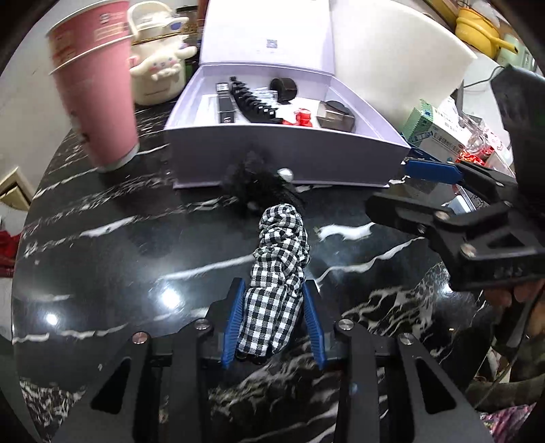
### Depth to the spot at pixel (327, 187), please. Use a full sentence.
The spot at pixel (327, 187) has a depth from the camera of 7.6in.

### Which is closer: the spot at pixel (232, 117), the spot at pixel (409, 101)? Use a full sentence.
Comparing how far the spot at pixel (232, 117) and the spot at pixel (409, 101) are from the camera, the nearer is the spot at pixel (232, 117).

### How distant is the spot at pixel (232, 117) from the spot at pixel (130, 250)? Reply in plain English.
Straight-line distance, the spot at pixel (130, 250) to the spot at pixel (232, 117): 6.8in.

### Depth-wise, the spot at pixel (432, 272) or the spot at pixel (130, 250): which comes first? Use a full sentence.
Of the spot at pixel (432, 272) and the spot at pixel (130, 250), the shallower in depth is the spot at pixel (130, 250).

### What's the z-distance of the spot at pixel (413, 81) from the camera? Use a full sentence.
The image puts the spot at pixel (413, 81) at a depth of 8.5in.

